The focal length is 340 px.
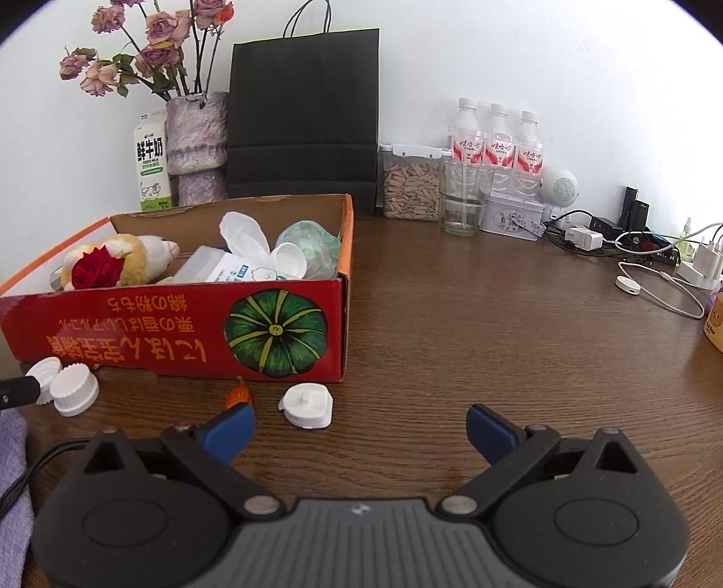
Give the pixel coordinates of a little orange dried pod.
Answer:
(238, 395)

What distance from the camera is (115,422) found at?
0.162 meters

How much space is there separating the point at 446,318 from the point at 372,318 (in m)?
0.062

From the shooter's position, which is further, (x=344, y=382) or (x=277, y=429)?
(x=344, y=382)

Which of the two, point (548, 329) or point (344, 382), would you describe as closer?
point (344, 382)

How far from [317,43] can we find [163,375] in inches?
20.43

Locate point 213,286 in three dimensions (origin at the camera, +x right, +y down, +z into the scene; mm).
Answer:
(-77, -21, 161)

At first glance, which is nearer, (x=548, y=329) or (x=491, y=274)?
(x=548, y=329)

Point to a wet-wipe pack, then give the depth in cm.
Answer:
[217,269], 19.4 cm

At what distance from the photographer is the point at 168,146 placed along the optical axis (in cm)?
47.5

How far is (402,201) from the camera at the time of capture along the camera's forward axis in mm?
521

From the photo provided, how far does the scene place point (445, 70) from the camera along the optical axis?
1.543 ft

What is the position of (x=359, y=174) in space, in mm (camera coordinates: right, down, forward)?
(-4, -240, 492)

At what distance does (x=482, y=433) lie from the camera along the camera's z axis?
11.6cm

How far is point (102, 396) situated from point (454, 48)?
2.333ft

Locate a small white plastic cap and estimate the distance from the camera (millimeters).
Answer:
[306, 405], 175 millimeters

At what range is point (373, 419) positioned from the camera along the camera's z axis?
7.18 inches

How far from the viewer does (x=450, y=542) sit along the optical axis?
1.79 inches

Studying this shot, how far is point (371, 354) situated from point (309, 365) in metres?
0.052

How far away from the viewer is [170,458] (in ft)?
0.238
